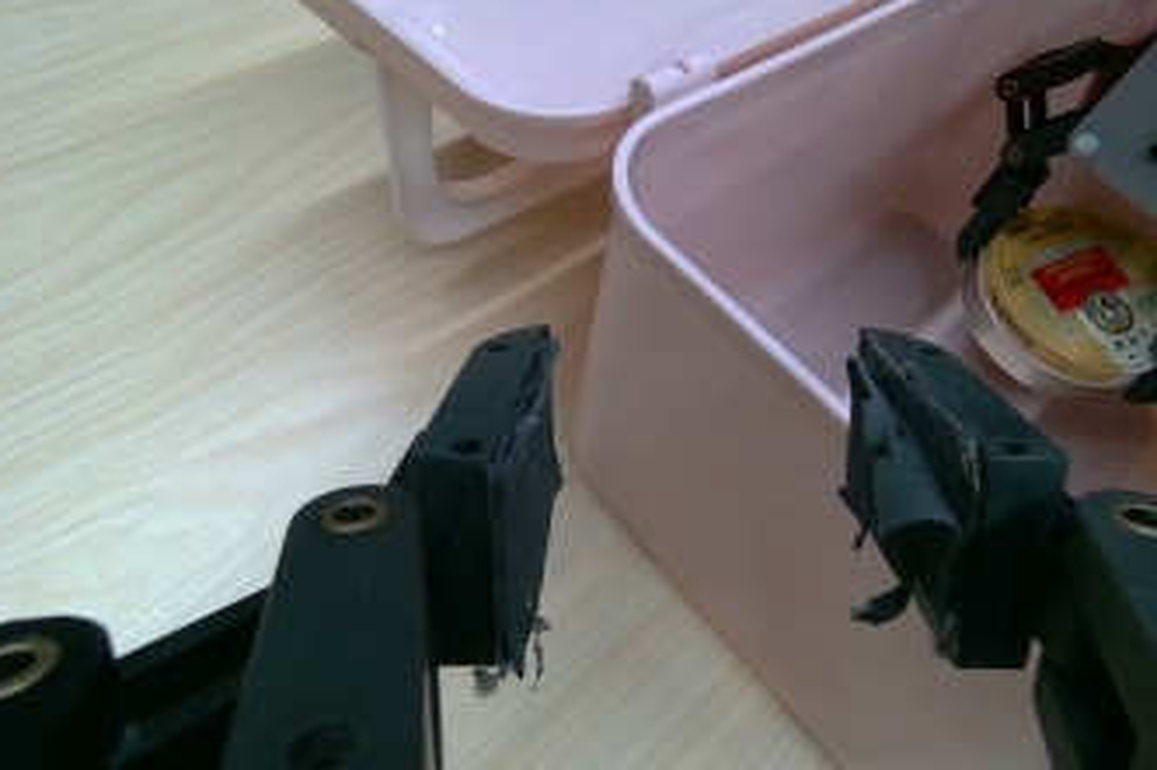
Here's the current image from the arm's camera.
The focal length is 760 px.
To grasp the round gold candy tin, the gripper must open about 67mm.
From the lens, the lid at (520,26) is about 234mm away.
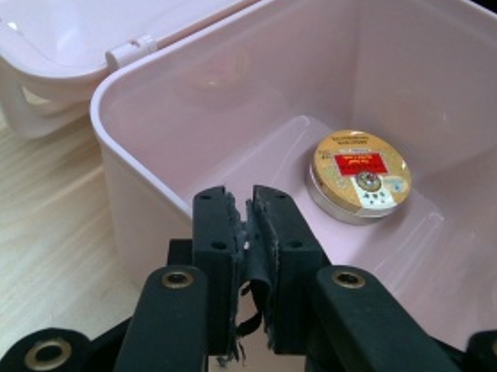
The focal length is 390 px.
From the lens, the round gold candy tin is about 268mm away.
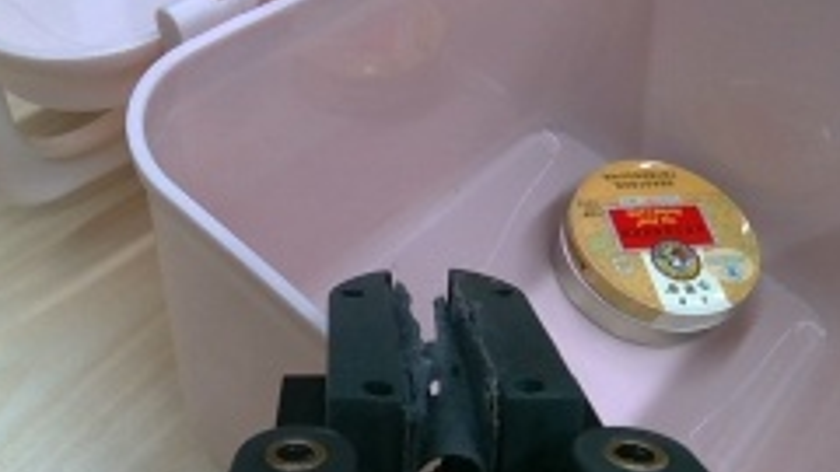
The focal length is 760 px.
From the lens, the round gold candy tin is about 270mm away.
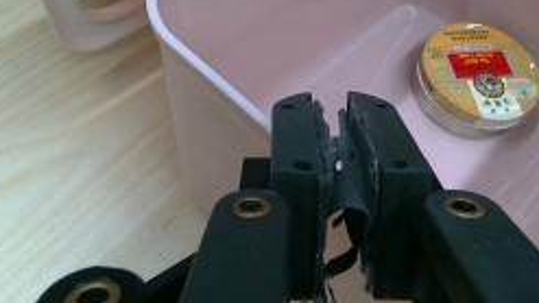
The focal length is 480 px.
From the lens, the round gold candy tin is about 270mm away.
